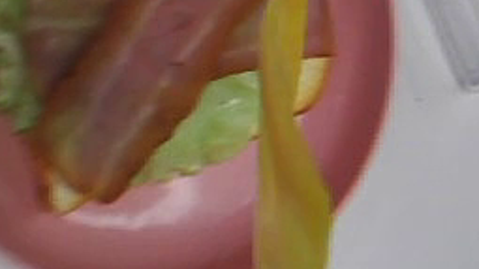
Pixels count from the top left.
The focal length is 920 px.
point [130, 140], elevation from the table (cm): 4
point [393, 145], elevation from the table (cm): 0
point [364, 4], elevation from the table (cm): 2
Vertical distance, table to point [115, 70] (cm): 4
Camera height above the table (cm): 35
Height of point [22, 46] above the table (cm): 3
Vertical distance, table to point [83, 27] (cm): 3
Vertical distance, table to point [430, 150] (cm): 0
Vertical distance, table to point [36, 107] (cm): 3
